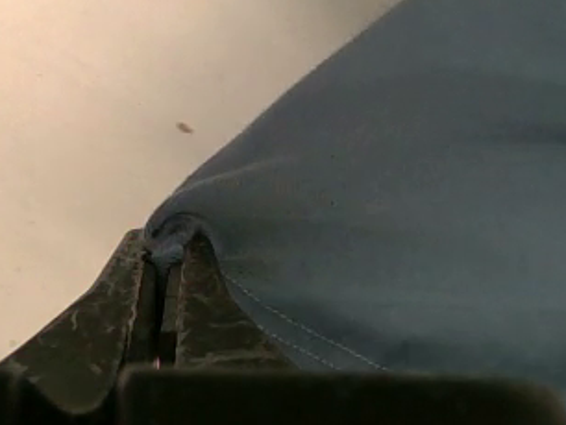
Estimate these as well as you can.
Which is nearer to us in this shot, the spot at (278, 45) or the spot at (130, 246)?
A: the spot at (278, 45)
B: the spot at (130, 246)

B

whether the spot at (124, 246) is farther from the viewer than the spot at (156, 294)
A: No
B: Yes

B

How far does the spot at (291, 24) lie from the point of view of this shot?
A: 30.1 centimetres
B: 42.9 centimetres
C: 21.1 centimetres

A

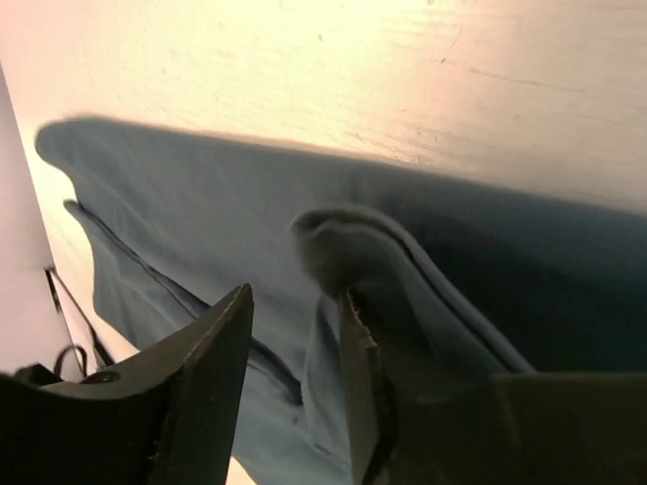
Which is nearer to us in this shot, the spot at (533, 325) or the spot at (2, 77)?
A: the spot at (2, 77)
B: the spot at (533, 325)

B

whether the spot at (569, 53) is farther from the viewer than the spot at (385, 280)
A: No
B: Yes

A

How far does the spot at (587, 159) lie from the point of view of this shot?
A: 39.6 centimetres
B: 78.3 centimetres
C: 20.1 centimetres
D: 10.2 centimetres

D

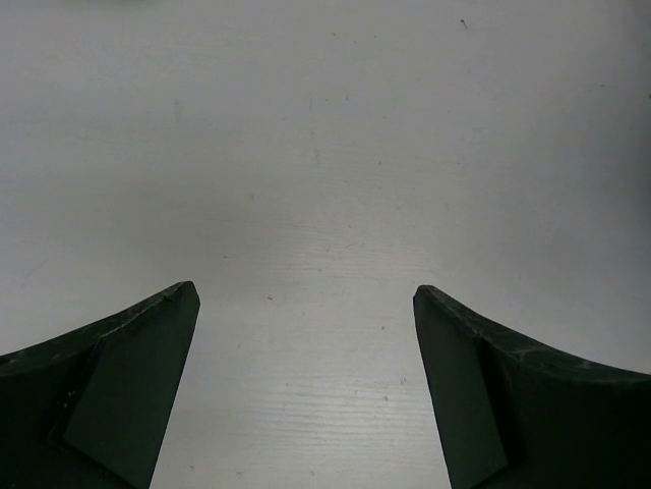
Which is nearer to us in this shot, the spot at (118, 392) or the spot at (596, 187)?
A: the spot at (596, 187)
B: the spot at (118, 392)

B

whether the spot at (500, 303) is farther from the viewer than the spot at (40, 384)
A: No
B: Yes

B

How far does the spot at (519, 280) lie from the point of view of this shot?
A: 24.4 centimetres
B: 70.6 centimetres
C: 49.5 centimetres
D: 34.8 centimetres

D

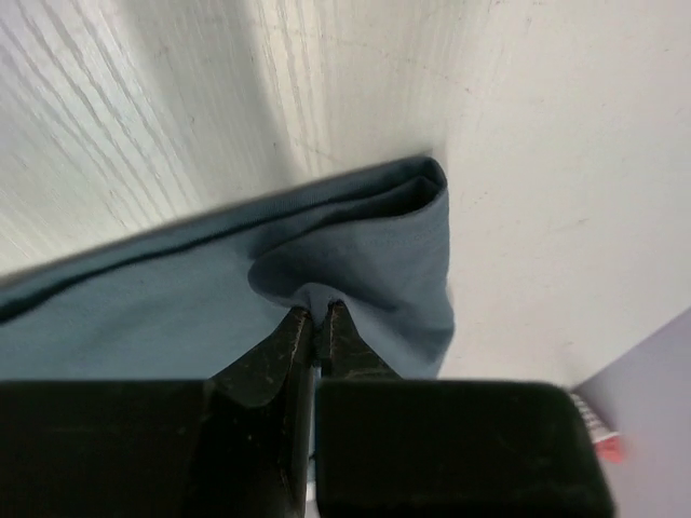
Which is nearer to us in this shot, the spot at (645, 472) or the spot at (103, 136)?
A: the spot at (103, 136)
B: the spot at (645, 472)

A

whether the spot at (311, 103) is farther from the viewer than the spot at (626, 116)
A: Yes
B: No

B

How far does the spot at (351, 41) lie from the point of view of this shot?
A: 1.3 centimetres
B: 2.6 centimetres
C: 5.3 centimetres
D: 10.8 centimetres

D

